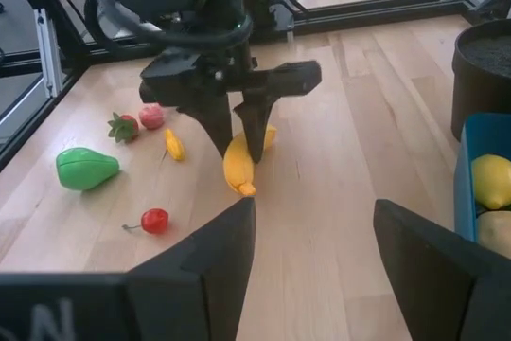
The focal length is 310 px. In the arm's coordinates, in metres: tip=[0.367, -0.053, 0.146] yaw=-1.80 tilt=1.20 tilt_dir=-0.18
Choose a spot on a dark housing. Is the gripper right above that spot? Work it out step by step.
Dark housing: at (23, 317)
Going straight down, the gripper lands: below the image
Error right in the image ≈ -0.036 m
Error up in the image ≈ -0.055 m, ignoring height (the point only appears above the landing spot because of the viewpoint)
Image right, in the arm's axes = (cos(yaw), sin(yaw)) = (cos(-1.80), sin(-1.80)) = (-0.227, -0.974)
Image up, in the arm's axes = (-sin(yaw), cos(yaw)) = (0.974, -0.227)
Move = error right × image right + error up × image up = -0.036 × (-0.227, -0.974) + (-0.055) × (0.974, -0.227) = (-0.045, 0.048) m
Target = tip + move = (0.367, -0.053) + (-0.045, 0.048) = (0.322, -0.005) m
Length of the move = √((-0.045)² + 0.048²) = 0.066 m
Lined up (within 0.02 m)? 0.066 ≥ 0.02, so no
